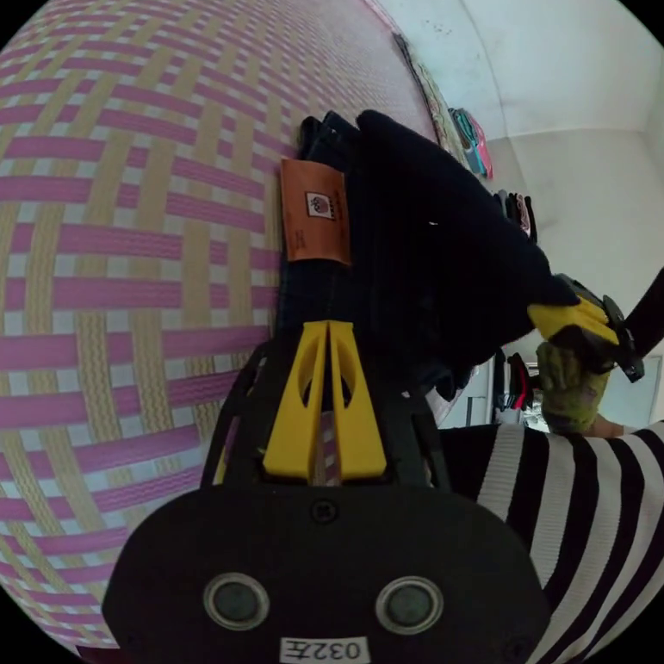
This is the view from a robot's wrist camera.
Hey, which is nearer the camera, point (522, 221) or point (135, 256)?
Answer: point (135, 256)
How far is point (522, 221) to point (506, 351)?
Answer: approx. 144.2 cm
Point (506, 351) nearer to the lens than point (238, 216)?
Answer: no
